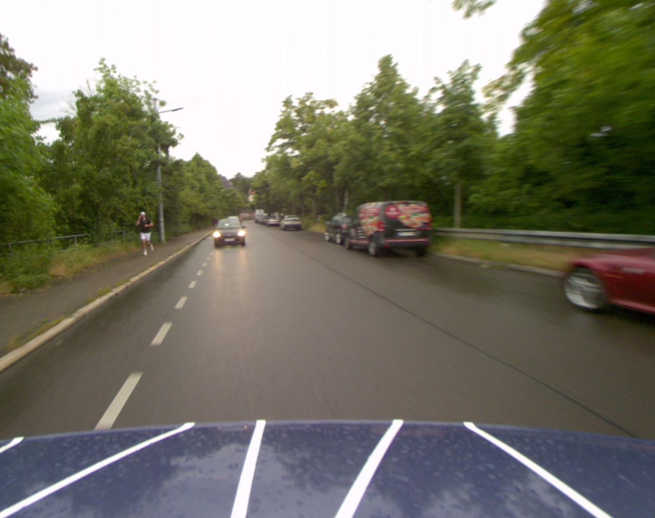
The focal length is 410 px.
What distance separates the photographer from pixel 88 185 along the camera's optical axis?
44.2 feet

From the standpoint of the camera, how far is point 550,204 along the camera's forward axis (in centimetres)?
1949

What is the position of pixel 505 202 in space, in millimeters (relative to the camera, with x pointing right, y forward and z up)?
(7017, 17791, 2368)

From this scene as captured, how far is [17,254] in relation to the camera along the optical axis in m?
10.1

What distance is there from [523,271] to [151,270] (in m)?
10.2

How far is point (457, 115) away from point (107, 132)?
1203 cm

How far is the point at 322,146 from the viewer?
28270mm

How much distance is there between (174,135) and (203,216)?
25.5 meters

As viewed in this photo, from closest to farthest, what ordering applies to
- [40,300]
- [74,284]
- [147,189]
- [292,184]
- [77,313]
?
[77,313], [40,300], [74,284], [147,189], [292,184]

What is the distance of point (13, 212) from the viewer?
913 cm

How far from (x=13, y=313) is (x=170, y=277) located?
180 inches

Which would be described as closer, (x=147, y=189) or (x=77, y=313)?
(x=77, y=313)

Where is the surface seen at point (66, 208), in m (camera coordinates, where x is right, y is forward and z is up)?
(-8.76, 12.22, 1.64)

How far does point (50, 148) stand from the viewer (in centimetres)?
1290

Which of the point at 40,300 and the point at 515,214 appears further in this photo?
the point at 515,214

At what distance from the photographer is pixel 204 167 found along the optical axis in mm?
57030

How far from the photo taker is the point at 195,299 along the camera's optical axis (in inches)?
323

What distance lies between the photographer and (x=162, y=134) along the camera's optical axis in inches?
835

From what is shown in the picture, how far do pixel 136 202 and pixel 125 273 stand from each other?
9.80 meters

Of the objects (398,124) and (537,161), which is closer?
(537,161)

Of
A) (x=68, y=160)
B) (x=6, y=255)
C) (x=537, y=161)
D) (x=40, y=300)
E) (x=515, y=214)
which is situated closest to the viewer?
(x=40, y=300)

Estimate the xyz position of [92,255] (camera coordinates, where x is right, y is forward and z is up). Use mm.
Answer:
(-8299, 13139, 70)

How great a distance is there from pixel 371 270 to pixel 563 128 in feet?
18.9
